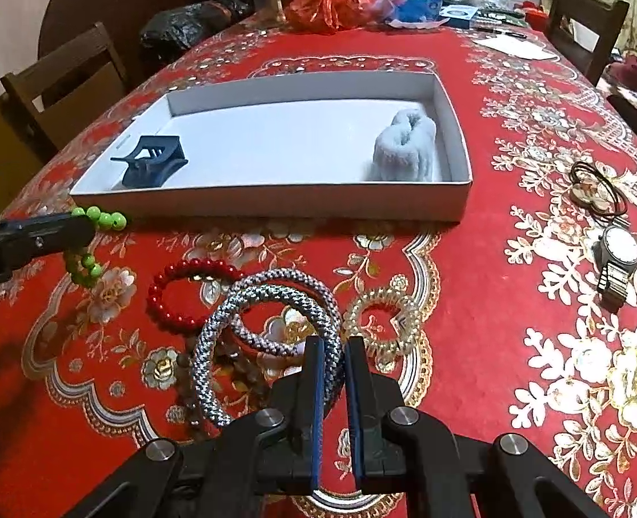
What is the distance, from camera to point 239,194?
0.23 m

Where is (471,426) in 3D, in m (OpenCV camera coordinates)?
(0.071, 0.079, 0.141)

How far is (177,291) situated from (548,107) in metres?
0.45

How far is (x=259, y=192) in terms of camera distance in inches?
9.06

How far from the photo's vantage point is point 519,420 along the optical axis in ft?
0.45

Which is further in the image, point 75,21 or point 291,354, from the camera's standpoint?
point 75,21

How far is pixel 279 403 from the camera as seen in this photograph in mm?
85

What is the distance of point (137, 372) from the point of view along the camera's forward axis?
0.18 metres

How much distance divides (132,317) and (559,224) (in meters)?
0.31

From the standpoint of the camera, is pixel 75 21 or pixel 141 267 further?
pixel 75 21

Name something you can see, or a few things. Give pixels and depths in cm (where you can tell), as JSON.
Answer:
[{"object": "red tablecloth", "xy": [467, 367], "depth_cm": 16.1}, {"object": "silver-blue rope bracelet", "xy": [208, 354]}, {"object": "red bead bracelet", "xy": [176, 290]}, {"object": "watch", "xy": [618, 260], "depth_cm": 17.3}, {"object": "clear coil hair tie", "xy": [379, 320]}]

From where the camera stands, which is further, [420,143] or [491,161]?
[491,161]

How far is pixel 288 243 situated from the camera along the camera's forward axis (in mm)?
233

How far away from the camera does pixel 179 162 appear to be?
1.008 ft

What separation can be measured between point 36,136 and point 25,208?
50.9 cm

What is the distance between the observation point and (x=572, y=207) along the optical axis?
0.22 meters

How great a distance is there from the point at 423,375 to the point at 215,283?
0.14m

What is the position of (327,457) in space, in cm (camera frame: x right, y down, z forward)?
(0.4, 9.0, 14.2)
